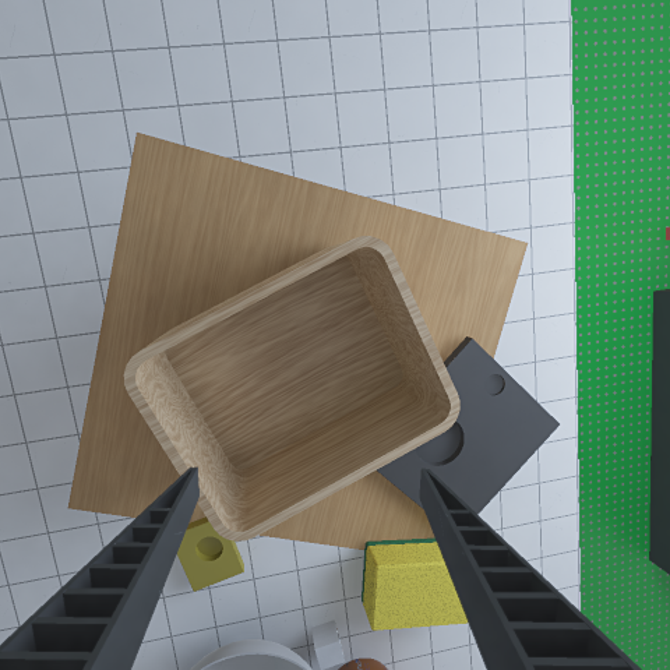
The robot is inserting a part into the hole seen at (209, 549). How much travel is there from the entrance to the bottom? 0.8 cm.
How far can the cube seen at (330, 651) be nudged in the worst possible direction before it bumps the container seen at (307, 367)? 18.3 cm.
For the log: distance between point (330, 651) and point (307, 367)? 27.8 cm.
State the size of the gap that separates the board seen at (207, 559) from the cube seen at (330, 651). 10.1 cm.
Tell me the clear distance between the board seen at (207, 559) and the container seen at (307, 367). 4.1 cm.
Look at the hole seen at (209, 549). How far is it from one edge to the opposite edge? 2.5 cm.
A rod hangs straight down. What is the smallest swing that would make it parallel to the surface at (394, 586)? 90 degrees.
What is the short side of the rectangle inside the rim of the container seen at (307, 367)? 13.7 cm.
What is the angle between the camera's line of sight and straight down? 14 degrees.
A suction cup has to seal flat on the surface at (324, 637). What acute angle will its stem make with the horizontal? 1 degree.
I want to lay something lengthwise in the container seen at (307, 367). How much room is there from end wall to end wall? 18.0 cm.
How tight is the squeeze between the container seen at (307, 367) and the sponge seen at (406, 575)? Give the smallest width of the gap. 12.5 cm.
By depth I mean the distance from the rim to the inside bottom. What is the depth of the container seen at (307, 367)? 9.5 cm.
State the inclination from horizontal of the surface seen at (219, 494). 90 degrees.
